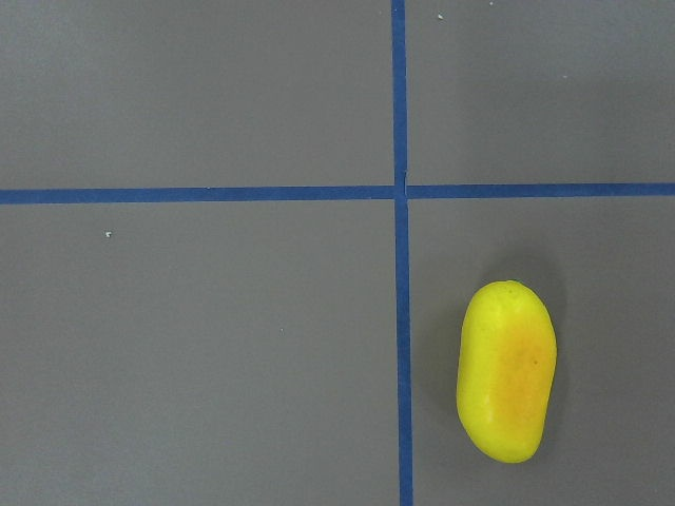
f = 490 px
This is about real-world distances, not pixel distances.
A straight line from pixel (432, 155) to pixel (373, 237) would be 74 millimeters long.
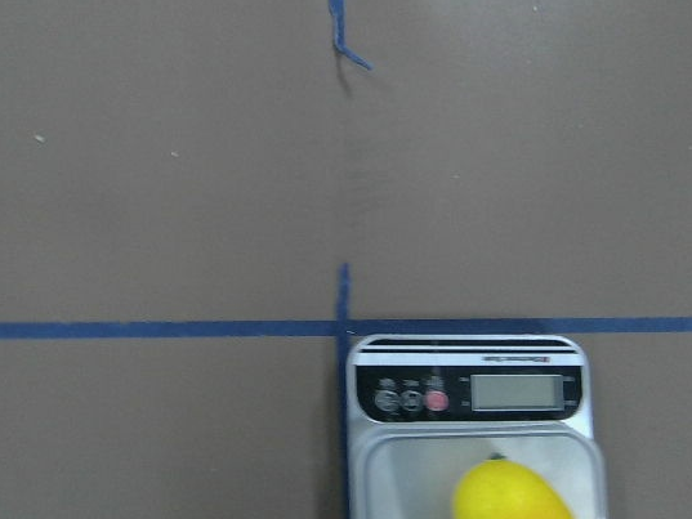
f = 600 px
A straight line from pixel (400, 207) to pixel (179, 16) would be 183 millimeters long.
